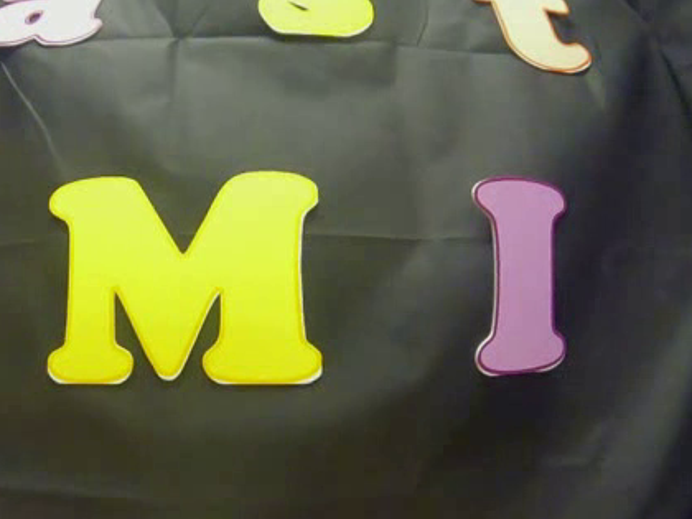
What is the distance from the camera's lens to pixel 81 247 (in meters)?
0.61

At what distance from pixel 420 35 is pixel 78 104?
548 millimetres

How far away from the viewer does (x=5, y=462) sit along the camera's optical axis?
0.54 meters

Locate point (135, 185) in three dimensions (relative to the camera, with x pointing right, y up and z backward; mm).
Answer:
(-266, 119, -648)

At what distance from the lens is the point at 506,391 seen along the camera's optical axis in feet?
2.25

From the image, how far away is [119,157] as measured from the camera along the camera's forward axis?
0.66 m

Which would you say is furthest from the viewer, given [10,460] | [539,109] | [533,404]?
[539,109]

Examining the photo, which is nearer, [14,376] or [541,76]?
[14,376]

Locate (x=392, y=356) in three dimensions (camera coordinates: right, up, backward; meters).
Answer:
(0.062, -0.136, -0.658)

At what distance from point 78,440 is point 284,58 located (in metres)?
0.68

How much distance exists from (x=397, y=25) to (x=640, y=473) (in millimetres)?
882

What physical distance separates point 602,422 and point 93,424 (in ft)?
2.41

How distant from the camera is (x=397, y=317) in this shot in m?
0.67

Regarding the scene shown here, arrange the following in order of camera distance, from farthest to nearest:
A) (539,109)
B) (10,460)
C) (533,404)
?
(539,109) > (533,404) > (10,460)

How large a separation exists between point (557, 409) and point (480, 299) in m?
0.22

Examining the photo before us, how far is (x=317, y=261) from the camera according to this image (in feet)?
2.19

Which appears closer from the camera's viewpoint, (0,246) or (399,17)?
(0,246)

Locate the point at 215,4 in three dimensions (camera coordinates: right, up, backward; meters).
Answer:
(-0.173, 0.481, -0.751)

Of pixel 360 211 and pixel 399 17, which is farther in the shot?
pixel 399 17

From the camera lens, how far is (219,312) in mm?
628

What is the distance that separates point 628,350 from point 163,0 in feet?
3.09

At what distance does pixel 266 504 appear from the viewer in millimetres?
595

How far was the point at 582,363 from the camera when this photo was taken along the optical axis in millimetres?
718
